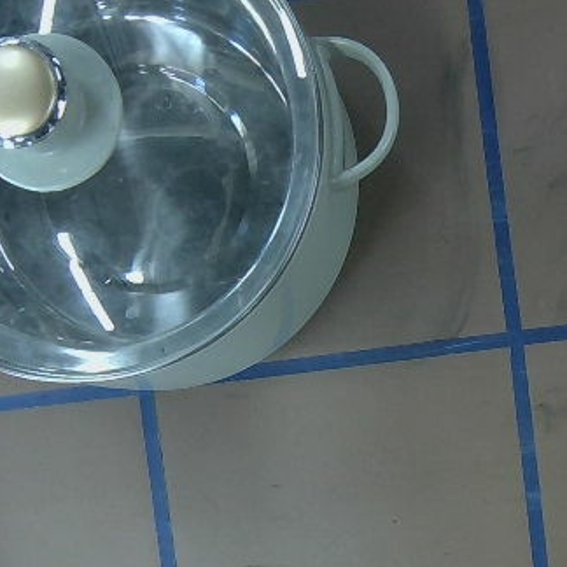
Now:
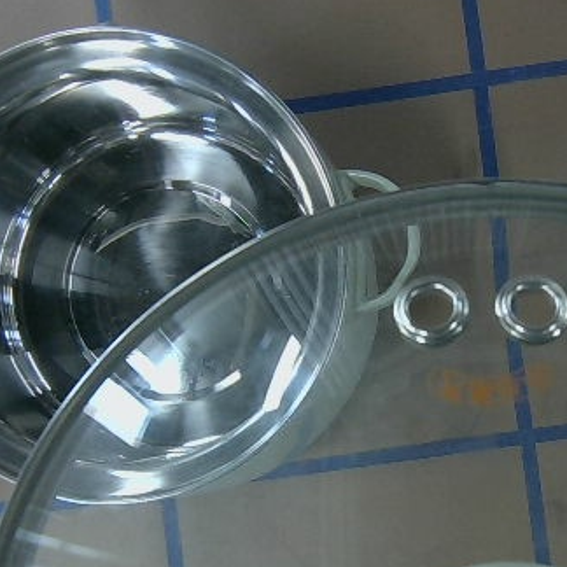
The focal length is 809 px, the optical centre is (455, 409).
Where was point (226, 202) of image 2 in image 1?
[200, 86]
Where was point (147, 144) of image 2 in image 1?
[123, 19]
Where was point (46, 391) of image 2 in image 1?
[18, 274]
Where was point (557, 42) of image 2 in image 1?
out of view
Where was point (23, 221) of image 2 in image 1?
out of view
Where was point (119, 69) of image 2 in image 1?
out of view
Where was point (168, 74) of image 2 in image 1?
out of view
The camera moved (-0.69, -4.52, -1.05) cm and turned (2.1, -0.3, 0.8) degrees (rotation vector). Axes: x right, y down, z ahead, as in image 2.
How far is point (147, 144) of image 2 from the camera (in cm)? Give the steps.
In image 1: (123, 19)
Lens distortion: small
Corrected for the turn = (123, 19) rotated by (-2.1, 0.3, -0.8) degrees = (128, 60)
Shift in y = 60 - 144 = -84 px
Pixels from centre = 60 - 409 = -349 px
Depth = (focal length * move down - pixels from centre * move ahead) / shift = (809 * (-4.52) - (-349) * (-1.05)) / (-84) = (-3656.68 - 366.45) / (-84) = -4023.13 / (-84) = 47.9 cm
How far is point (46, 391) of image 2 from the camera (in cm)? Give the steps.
In image 1: (18, 274)
Lens distortion: small
Corrected for the turn = (18, 274) rotated by (-2.1, 0.3, -0.8) degrees = (24, 311)
Shift in y = 311 - 391 = -80 px
Pixels from centre = 311 - 409 = -98 px
Depth = (focal length * move down - pixels from centre * move ahead) / shift = (809 * (-4.52) - (-98) * (-1.05)) / (-80) = (-3656.68 - 102.9) / (-80) = -3759.58 / (-80) = 47.0 cm
